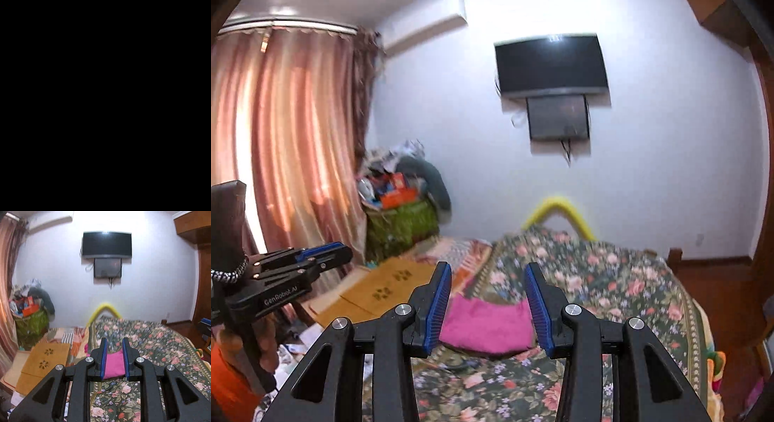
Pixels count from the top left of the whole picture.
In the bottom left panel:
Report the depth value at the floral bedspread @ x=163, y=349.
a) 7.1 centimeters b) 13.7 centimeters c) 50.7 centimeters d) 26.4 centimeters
c

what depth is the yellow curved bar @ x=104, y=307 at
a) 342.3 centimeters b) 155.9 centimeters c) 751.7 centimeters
b

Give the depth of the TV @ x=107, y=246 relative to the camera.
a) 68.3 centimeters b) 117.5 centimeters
b

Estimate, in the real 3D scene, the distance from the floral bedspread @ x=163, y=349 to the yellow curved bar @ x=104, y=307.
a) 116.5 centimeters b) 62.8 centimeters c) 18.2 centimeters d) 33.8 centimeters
a

